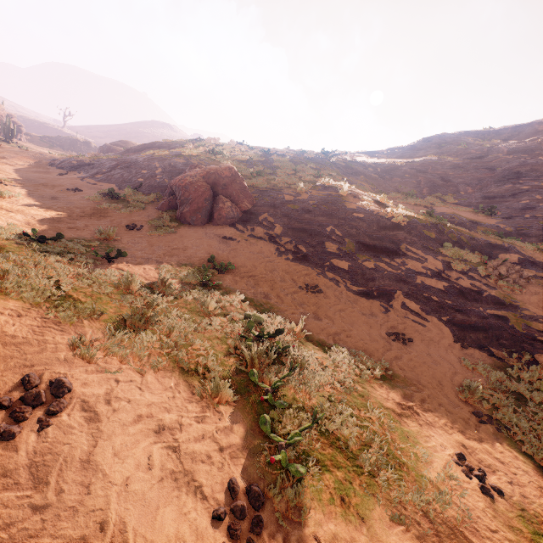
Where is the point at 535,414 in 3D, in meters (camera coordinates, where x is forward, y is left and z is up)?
(5.13, -4.99, -2.70)

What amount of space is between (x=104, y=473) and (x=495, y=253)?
13837 mm

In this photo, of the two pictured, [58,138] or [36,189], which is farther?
[58,138]

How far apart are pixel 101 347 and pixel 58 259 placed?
3.42 metres

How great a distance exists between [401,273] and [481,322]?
2.62 meters

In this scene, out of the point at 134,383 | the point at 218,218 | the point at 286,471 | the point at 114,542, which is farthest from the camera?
the point at 218,218

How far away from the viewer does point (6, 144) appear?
99.8 ft

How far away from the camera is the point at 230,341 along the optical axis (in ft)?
15.4

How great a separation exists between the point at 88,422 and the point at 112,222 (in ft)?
30.6

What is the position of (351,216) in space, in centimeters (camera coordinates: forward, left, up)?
(1216, -359, 245)

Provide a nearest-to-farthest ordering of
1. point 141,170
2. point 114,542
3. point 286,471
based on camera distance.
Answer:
point 114,542, point 286,471, point 141,170

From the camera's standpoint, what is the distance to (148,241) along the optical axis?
357 inches

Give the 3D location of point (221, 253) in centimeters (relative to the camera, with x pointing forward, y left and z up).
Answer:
(937, 174, 63)

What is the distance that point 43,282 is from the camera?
14.4 ft

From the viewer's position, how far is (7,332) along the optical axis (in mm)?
3082

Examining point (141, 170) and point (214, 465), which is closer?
point (214, 465)

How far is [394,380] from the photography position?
514 cm

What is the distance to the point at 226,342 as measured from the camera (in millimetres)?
4688

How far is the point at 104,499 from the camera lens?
200 cm

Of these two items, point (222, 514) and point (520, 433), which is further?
point (520, 433)

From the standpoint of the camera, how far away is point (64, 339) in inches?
134

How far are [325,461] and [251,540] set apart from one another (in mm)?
1157

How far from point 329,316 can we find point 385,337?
4.74 feet
